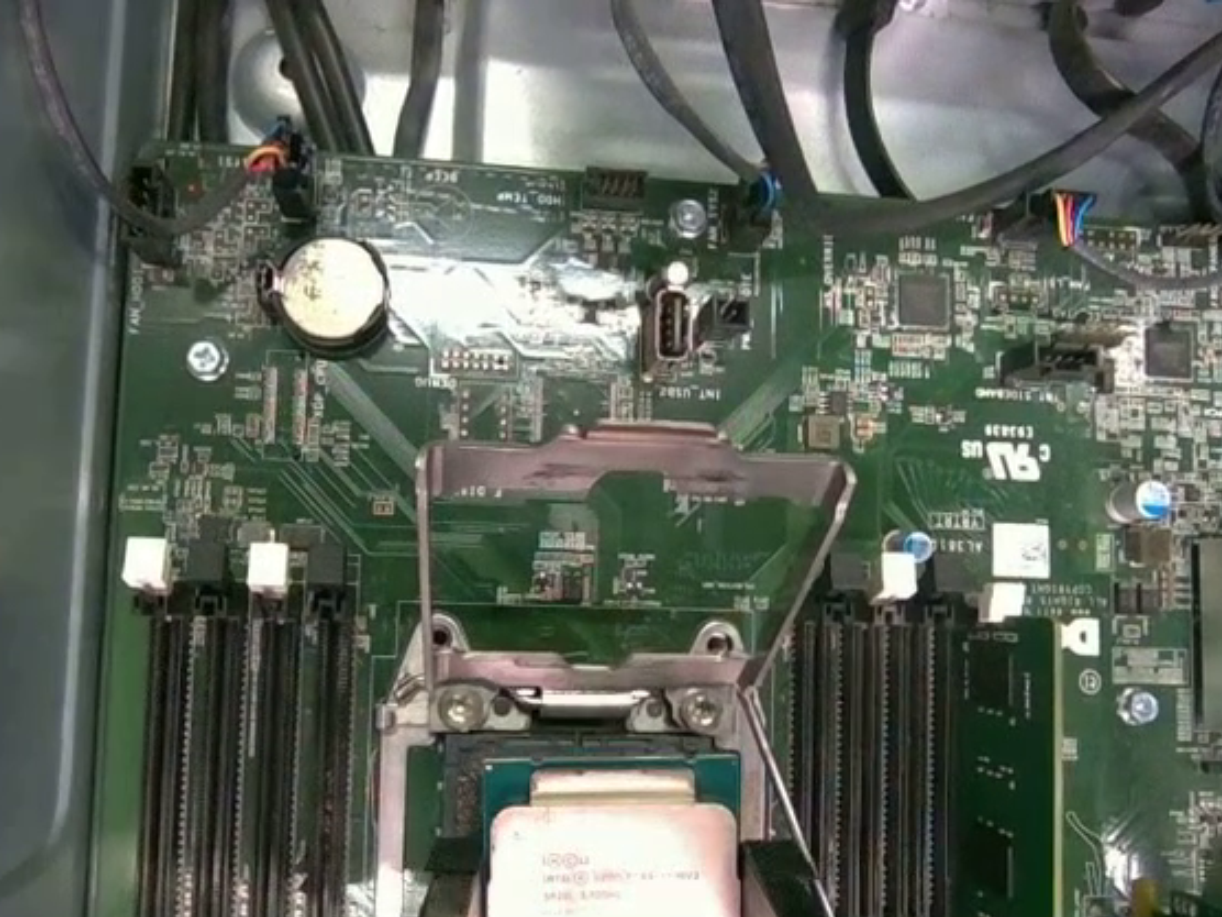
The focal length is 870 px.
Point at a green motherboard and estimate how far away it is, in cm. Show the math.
Location: (987, 792)
Endpoints: (110, 588), (1194, 588)
Span in the image = 1194 - 110 = 1084 px
Physical span: about 22.5 cm
Depth = focal length * physical span / span in the image = 870 * 22.5 / 1084 = 18.1 cm
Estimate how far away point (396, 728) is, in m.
0.166
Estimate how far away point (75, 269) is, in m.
0.152
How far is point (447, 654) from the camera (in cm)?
15.9
